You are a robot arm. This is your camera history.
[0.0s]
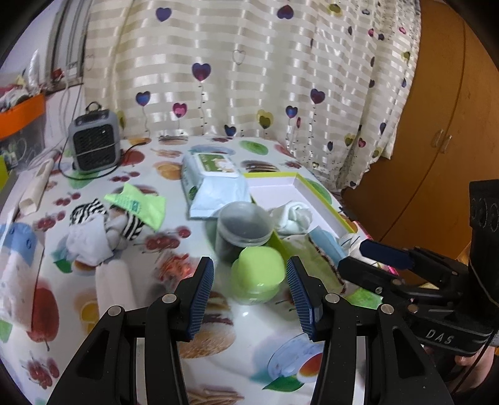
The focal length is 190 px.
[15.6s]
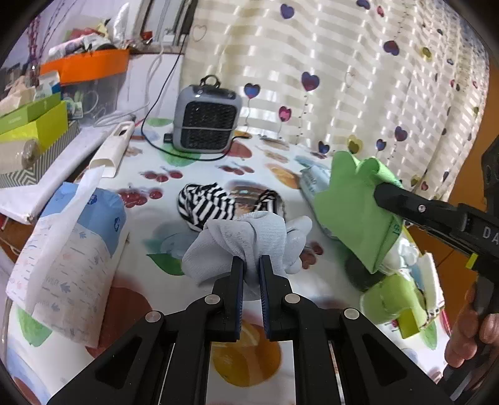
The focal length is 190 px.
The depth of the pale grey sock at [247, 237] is 4.8 inches.
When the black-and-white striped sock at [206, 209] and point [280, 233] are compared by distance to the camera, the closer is point [280, 233].
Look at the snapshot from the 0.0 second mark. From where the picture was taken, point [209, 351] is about 6.3 inches away.
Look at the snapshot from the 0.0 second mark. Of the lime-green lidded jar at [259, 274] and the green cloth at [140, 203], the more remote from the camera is the green cloth.
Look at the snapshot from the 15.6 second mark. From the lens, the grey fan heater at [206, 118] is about 11.9 inches away.
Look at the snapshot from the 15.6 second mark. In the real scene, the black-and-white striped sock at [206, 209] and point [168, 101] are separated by 18.6 inches, point to point.
